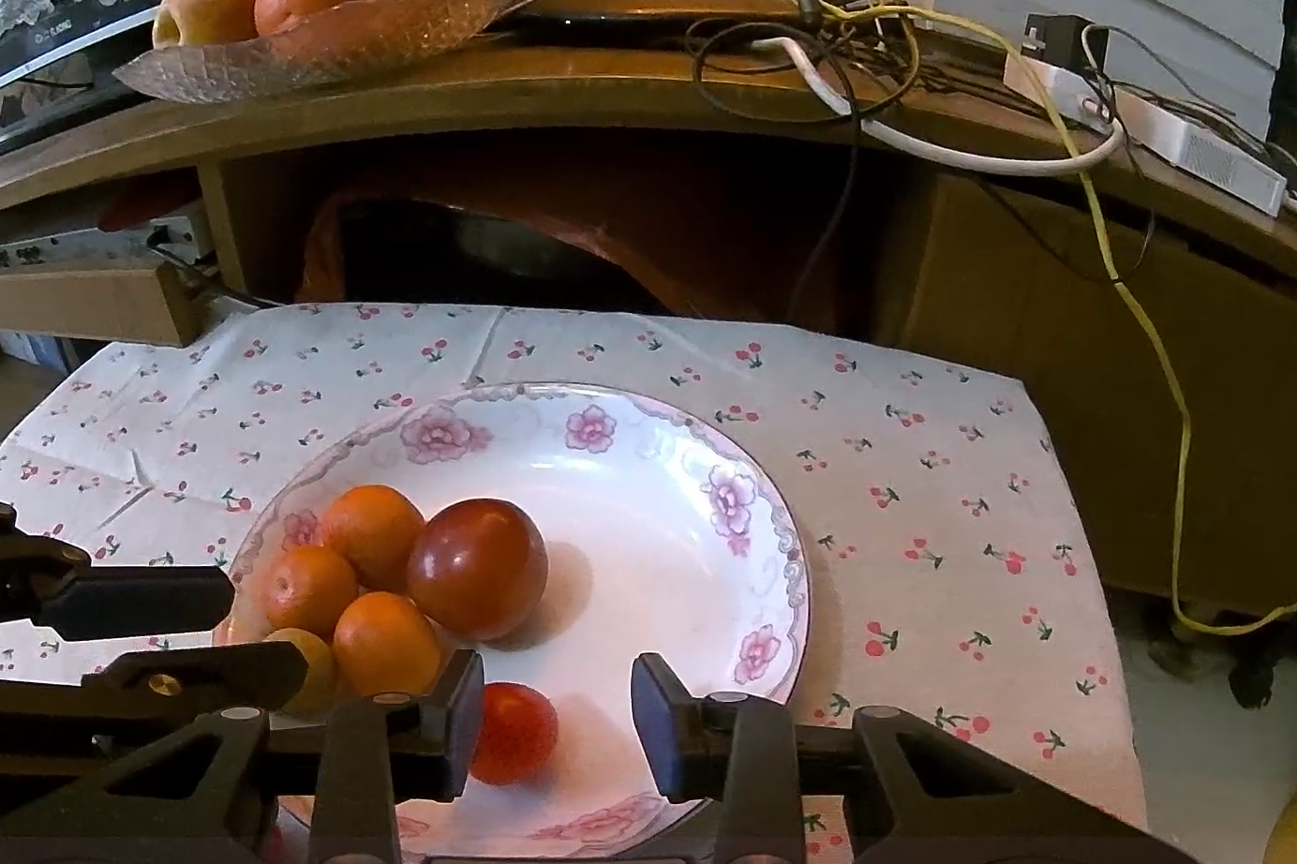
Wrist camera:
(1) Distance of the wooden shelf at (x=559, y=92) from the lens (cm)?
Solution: 27.2 cm.
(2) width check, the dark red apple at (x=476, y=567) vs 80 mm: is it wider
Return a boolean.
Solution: False
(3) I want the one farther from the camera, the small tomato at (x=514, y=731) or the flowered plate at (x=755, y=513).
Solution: The flowered plate.
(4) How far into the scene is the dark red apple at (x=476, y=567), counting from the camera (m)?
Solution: 0.197 m.
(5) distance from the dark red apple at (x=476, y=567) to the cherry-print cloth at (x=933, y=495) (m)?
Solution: 0.182 m.
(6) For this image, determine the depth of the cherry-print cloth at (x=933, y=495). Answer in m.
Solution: 0.252 m.
